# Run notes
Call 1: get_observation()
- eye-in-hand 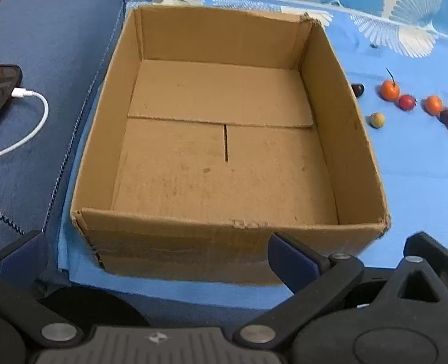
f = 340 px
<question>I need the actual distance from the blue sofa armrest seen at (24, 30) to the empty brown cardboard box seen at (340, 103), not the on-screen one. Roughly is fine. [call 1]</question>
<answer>Approximately 42 centimetres</answer>
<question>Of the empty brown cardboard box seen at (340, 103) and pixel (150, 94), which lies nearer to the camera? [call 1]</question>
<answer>The empty brown cardboard box seen at (340, 103)</answer>
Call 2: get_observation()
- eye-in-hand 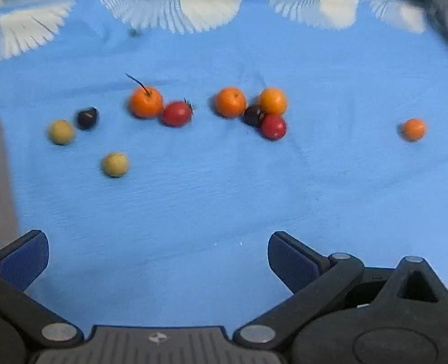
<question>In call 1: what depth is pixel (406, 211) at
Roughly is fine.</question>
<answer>Approximately 44 centimetres</answer>
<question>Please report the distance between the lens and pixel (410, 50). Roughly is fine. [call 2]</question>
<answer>Approximately 63 centimetres</answer>
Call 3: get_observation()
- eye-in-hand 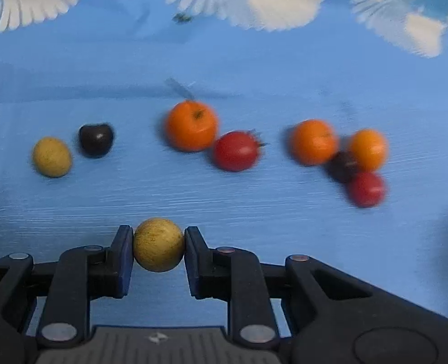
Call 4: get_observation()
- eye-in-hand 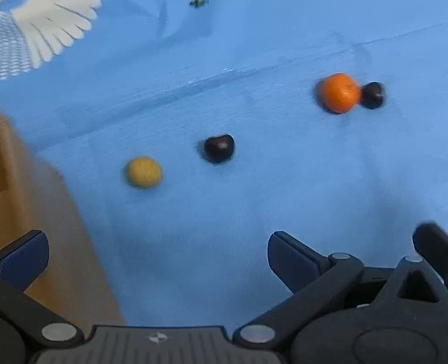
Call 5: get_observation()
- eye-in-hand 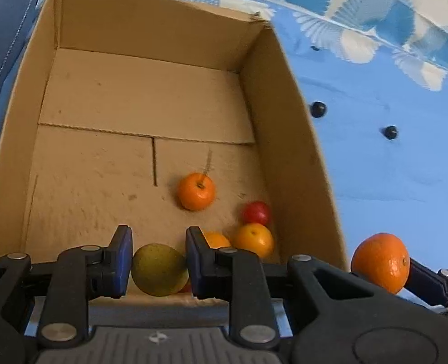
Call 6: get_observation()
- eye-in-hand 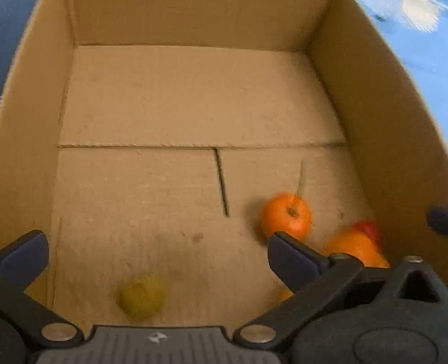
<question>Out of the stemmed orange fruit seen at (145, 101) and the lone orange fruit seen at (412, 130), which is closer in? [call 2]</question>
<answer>The stemmed orange fruit</answer>
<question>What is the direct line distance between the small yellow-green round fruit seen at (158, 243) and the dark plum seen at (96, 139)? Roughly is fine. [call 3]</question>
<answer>Approximately 12 centimetres</answer>
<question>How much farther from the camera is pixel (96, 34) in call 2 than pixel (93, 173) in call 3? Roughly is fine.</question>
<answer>21 centimetres</answer>
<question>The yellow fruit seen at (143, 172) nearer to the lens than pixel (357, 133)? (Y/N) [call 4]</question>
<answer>Y</answer>
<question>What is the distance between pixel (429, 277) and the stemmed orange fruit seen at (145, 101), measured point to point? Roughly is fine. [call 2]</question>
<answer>Approximately 34 centimetres</answer>
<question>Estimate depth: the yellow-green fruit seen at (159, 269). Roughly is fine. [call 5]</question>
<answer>Approximately 13 centimetres</answer>
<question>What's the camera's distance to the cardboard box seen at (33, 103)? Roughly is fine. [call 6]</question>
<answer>Approximately 19 centimetres</answer>
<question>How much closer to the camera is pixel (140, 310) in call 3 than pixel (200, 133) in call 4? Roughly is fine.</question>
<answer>11 centimetres</answer>
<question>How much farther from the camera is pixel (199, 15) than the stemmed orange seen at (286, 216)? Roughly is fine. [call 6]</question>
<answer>Approximately 8 centimetres</answer>
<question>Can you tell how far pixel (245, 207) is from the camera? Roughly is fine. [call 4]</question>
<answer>Approximately 28 centimetres</answer>
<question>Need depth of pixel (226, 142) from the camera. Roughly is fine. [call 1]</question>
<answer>Approximately 44 centimetres</answer>
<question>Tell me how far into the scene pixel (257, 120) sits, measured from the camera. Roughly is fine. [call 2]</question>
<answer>Approximately 41 centimetres</answer>
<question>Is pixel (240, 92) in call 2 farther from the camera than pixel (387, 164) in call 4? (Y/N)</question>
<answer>Y</answer>
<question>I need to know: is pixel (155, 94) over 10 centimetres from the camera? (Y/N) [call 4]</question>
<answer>Y</answer>
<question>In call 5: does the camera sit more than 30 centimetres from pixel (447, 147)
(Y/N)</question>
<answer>Y</answer>
